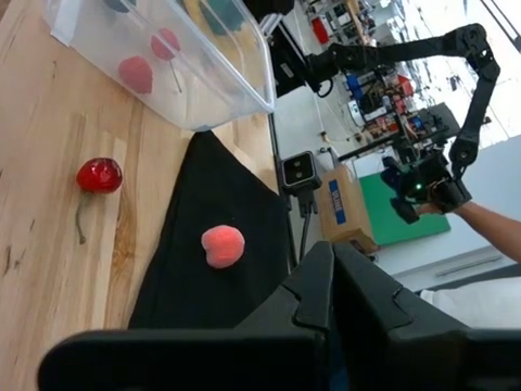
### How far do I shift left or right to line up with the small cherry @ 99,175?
Close to 0.129 m to the left.

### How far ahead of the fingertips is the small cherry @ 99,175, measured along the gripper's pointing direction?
About 0.096 m along the axis.

